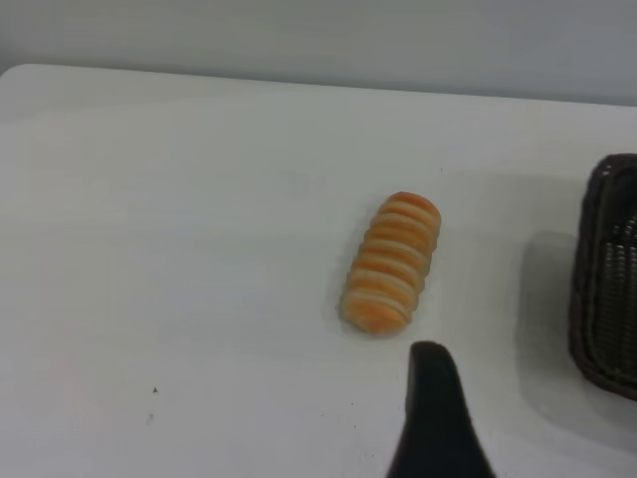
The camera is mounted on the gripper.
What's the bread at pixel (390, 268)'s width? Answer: 2.5 inches
